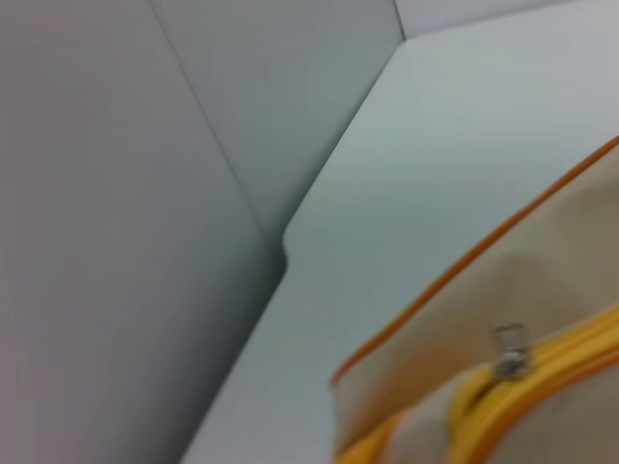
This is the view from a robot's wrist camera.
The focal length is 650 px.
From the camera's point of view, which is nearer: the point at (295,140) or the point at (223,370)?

The point at (223,370)

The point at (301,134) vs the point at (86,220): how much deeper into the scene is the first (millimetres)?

218 mm

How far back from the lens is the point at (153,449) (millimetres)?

413 mm

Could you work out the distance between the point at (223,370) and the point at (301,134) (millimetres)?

233 mm

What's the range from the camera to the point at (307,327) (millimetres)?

440 mm

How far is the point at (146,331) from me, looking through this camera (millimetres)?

415 mm

